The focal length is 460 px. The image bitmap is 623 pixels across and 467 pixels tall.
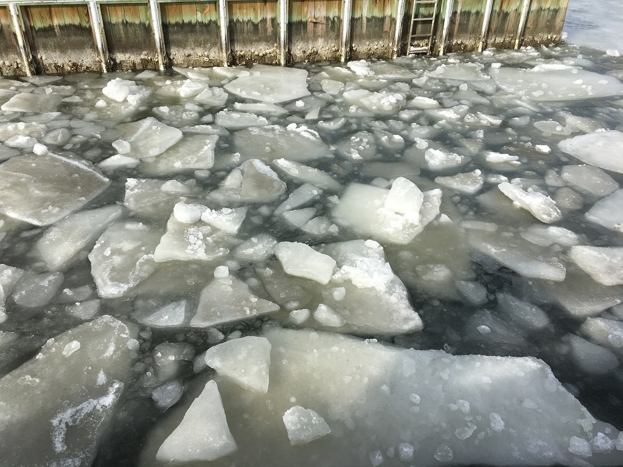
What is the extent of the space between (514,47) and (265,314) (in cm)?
489

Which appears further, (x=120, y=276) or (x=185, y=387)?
(x=120, y=276)

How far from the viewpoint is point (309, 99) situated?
3.87m

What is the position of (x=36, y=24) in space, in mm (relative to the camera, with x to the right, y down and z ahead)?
(-2402, -1824, 4043)

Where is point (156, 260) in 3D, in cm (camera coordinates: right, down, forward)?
(-72, 13, 214)

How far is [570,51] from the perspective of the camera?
5.28 m

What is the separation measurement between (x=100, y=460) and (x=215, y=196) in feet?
4.91

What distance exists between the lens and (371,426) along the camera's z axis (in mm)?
1519

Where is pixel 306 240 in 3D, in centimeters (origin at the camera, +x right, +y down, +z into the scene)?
(-2, 3, 231)

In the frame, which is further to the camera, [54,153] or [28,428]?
[54,153]

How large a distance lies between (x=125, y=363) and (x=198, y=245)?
0.68m

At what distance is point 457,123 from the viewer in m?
3.58

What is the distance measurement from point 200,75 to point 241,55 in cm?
53

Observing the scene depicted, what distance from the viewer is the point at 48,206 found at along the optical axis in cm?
246

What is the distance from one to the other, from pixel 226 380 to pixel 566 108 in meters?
3.63

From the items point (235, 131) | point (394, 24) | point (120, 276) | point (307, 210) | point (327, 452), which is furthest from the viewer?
point (394, 24)

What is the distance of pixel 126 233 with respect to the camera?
2293 millimetres

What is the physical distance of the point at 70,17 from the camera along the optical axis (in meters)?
4.09

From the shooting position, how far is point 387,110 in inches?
146

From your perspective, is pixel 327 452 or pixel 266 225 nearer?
pixel 327 452

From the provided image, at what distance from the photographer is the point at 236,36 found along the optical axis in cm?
446

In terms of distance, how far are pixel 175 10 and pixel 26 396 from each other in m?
3.74

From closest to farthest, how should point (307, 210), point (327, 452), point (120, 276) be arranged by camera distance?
point (327, 452) < point (120, 276) < point (307, 210)
